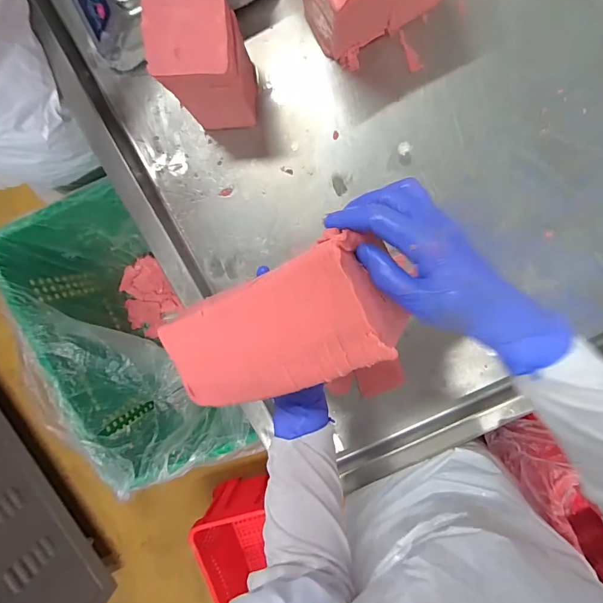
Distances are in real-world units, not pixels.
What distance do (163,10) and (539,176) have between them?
21.51 inches

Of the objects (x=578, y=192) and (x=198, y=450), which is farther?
(x=198, y=450)

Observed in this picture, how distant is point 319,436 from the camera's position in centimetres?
43.2

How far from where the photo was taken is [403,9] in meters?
0.515

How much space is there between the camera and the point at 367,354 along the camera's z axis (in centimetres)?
25.6

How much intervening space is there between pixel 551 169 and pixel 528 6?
23.6 centimetres

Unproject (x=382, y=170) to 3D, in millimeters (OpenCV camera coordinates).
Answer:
(132, -208, 577)

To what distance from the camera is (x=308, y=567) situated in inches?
14.98

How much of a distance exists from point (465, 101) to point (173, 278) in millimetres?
521

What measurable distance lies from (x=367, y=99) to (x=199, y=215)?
1.057 feet

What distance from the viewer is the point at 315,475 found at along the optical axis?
1.363 feet

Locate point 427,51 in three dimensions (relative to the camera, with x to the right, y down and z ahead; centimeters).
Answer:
(19.1, -37.5, 53.3)

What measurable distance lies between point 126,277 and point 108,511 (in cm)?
143.1

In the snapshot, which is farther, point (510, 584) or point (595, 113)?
point (595, 113)

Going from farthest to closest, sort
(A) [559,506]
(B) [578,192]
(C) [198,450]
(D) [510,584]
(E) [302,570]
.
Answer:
(C) [198,450] → (B) [578,192] → (A) [559,506] → (E) [302,570] → (D) [510,584]

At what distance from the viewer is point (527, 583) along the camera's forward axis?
0.244 m

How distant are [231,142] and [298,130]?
10.8 cm

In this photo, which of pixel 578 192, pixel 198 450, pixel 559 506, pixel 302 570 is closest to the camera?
pixel 302 570

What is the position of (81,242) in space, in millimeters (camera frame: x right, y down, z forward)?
(-439, -121, 806)

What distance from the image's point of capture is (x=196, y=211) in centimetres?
61.8

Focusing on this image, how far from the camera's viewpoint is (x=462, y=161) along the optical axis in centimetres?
54.9

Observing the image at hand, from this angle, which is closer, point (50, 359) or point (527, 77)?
point (527, 77)

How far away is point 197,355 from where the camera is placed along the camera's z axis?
1.158 feet
